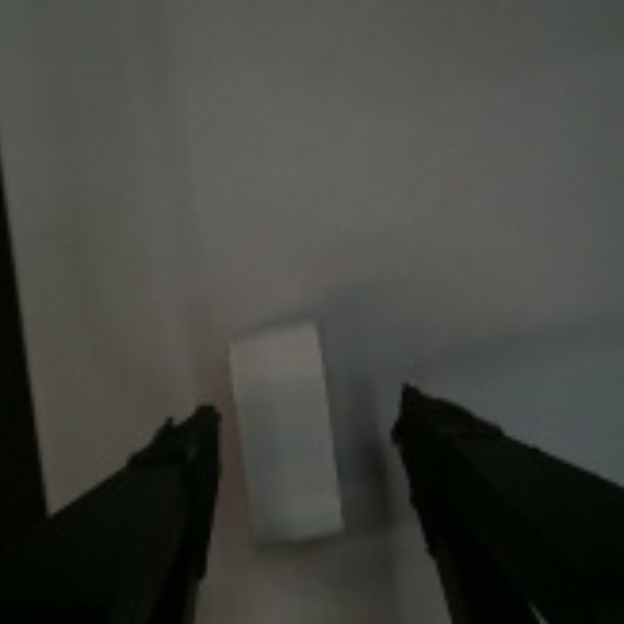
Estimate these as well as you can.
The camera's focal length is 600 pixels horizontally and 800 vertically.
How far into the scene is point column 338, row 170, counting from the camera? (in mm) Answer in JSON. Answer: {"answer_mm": 152}
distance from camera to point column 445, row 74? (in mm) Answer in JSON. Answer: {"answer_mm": 153}
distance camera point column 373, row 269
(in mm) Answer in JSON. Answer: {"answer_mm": 154}
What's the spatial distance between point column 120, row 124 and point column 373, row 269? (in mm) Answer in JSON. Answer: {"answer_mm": 70}
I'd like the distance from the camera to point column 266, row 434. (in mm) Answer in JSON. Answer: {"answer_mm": 143}
